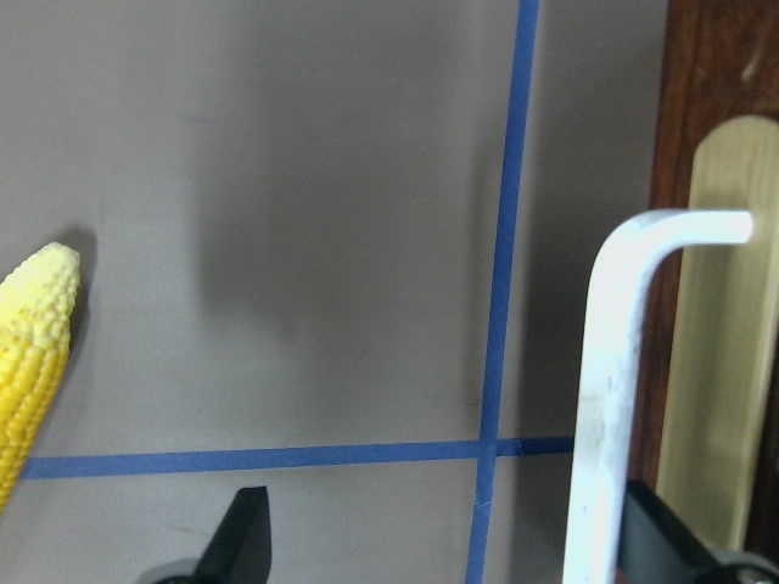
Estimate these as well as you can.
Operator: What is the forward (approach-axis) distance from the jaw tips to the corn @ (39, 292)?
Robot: 2.1 in
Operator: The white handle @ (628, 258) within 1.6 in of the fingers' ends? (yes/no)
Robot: no
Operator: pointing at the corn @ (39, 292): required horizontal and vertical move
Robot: 5.7 in left, then 2.1 in up
